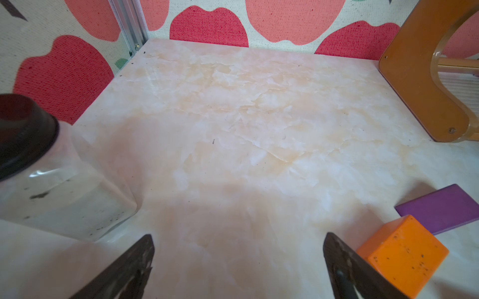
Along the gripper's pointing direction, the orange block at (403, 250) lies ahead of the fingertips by 0.5in.
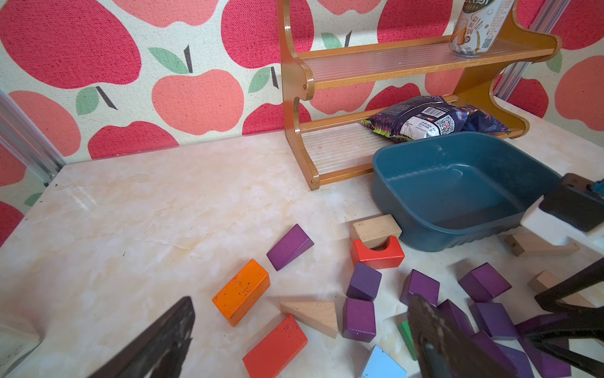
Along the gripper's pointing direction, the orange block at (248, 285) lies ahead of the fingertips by 4.0in.
